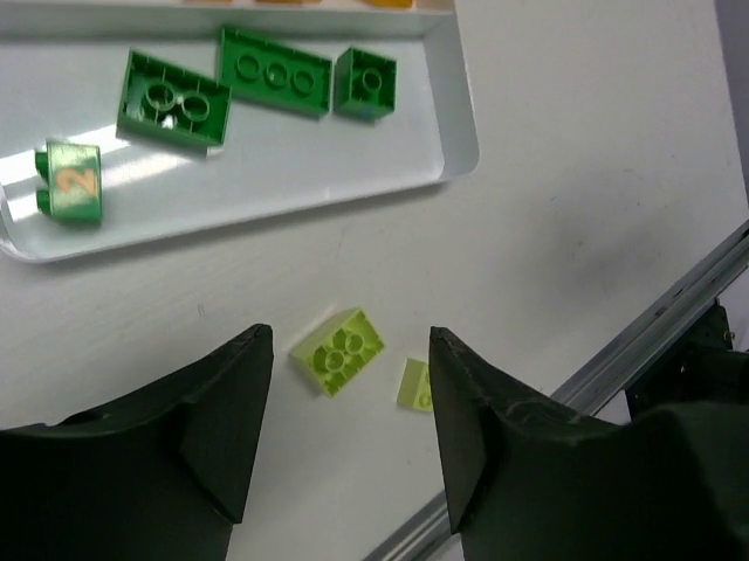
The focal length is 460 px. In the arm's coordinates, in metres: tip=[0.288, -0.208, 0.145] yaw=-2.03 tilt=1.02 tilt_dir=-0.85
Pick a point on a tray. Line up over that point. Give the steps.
Tray: at (282, 163)
Where the gripper would land: (238, 318)
Gap right in the image ~ 0.023 m
Gap up in the image ~ 0.091 m
Image right, in the arm's axes = (cos(yaw), sin(yaw)) = (cos(-2.03), sin(-2.03)) = (-0.443, -0.896)
Image up, in the arm's axes = (-sin(yaw), cos(yaw)) = (0.896, -0.443)
Move = gap right * image right + gap up * image up = 0.023 * (-0.443, -0.896) + 0.091 * (0.896, -0.443) = (0.071, -0.061) m
New position = tip + move = (0.288, -0.208) + (0.071, -0.061) = (0.359, -0.269) m
Distance to move = sqrt(0.071**2 + (-0.061)**2) = 0.094 m
Lined up before moving (within 0.02 m)? 0.094 >= 0.02, so no
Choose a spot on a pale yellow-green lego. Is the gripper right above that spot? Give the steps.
Pale yellow-green lego: at (414, 396)
Where the gripper would land: (238, 318)
Gap right in the image ~ 0.114 m
Gap up in the image ~ -0.054 m
Image right, in the arm's axes = (cos(yaw), sin(yaw)) = (cos(-2.03), sin(-2.03)) = (-0.443, -0.896)
Image up, in the arm's axes = (-sin(yaw), cos(yaw)) = (0.896, -0.443)
Move = gap right * image right + gap up * image up = 0.114 * (-0.443, -0.896) + (-0.054) * (0.896, -0.443) = (-0.099, -0.078) m
New position = tip + move = (0.288, -0.208) + (-0.099, -0.078) = (0.189, -0.286) m
Distance to move = sqrt((-0.099)**2 + (-0.078)**2) = 0.126 m
Lined up (within 0.02 m)? 0.126 >= 0.02, so no
